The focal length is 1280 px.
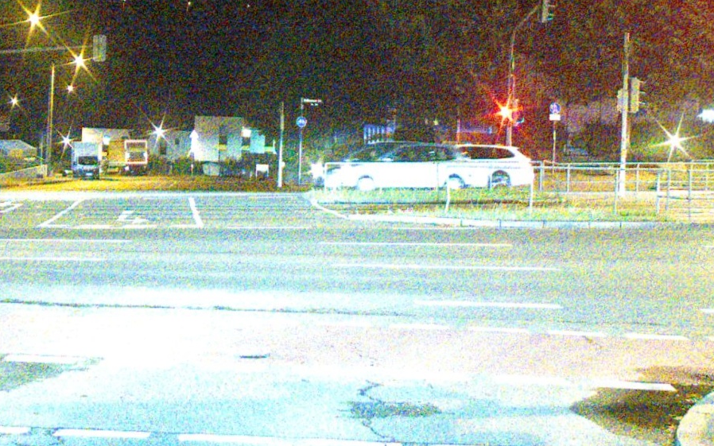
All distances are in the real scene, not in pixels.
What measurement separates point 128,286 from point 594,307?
497cm

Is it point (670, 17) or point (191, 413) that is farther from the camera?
point (670, 17)

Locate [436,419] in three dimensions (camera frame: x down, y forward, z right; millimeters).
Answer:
(1102, 7712, 464)

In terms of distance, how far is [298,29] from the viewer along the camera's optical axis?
58738 mm

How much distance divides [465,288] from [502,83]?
129 feet

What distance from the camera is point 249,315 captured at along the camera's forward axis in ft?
39.5

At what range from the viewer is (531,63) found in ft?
206

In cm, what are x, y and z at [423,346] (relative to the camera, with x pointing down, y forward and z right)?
(94, 1049, 53)

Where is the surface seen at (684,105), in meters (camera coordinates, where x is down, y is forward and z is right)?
(-5.51, 63.74, 16.01)

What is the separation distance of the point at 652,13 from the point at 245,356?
4536 centimetres

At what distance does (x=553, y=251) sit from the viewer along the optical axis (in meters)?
19.2

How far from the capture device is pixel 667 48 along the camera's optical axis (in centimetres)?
6349

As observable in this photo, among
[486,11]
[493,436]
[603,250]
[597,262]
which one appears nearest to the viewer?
[493,436]

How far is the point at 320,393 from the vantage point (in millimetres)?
8351

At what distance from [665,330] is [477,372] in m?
3.40

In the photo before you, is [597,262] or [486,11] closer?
[597,262]

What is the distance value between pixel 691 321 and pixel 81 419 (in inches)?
289

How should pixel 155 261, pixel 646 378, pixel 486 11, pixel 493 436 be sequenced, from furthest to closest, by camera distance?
pixel 486 11, pixel 155 261, pixel 646 378, pixel 493 436

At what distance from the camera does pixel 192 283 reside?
14476mm

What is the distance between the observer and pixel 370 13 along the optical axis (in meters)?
59.9

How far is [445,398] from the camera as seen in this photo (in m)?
8.34

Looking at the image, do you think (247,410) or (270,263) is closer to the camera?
(247,410)

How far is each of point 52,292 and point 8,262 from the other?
3.51 metres
